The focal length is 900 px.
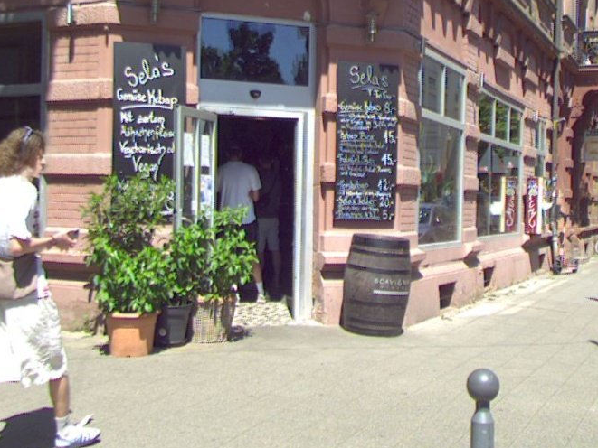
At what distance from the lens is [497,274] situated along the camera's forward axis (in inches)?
575

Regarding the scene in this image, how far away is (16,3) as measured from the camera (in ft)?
28.5

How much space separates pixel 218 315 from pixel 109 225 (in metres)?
1.84

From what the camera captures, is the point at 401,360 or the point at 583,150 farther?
the point at 583,150

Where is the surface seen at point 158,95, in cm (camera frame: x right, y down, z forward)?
(-133, -118, 857)

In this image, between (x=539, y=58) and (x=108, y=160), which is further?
(x=539, y=58)

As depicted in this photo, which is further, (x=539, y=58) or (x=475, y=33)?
(x=539, y=58)

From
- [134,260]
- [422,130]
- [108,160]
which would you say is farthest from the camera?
[422,130]

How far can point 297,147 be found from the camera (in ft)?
30.5

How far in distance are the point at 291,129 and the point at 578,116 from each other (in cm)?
1480

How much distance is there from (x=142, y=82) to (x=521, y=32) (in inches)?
389

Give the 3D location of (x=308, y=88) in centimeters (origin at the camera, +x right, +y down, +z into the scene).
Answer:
(11, -134, 916)

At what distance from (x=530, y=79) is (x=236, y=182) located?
9122mm

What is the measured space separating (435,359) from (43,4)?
4788 millimetres

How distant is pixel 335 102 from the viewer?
9.17m

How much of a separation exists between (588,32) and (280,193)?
13.6 metres

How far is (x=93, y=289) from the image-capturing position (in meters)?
7.30

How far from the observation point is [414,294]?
10.2m

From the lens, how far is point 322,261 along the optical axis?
9157 millimetres

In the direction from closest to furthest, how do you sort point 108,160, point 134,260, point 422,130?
point 134,260
point 108,160
point 422,130

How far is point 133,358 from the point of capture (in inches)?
288

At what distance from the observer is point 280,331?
28.5ft

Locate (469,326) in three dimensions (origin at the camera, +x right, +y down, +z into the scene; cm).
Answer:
(189, 109, 989)
